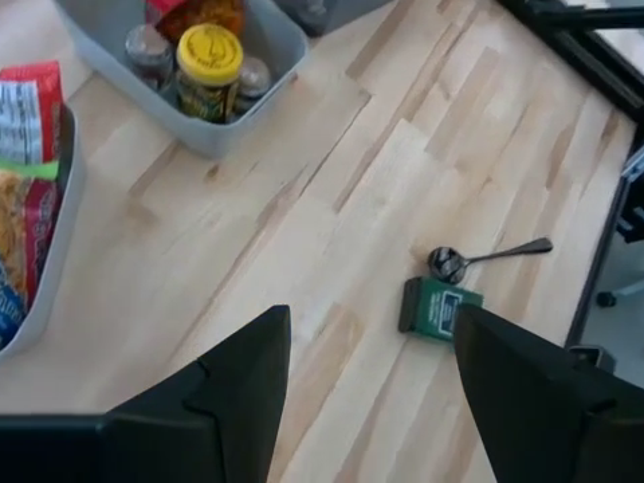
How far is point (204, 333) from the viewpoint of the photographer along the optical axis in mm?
393

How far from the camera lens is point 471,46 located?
1.937 feet

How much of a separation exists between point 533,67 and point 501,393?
0.665 m

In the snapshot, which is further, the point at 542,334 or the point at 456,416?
the point at 542,334

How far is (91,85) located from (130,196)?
0.115m

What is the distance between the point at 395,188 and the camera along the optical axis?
19.47 inches

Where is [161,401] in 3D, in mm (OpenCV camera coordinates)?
(-23, 23, 62)

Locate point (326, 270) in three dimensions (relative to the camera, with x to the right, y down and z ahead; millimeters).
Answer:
(5, 29, 444)

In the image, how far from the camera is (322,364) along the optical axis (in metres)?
0.419

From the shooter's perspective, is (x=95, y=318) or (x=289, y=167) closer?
(x=95, y=318)

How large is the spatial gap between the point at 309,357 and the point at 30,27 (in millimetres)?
407

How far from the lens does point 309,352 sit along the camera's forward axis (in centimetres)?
41.8

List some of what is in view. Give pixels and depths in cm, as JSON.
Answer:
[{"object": "green spice tin", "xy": [442, 307], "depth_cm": 44.2}]

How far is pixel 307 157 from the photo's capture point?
470mm

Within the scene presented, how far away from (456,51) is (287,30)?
0.921ft

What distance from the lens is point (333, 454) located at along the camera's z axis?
0.400 meters

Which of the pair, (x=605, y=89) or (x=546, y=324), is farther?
(x=605, y=89)

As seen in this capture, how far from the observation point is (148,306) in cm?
38.4
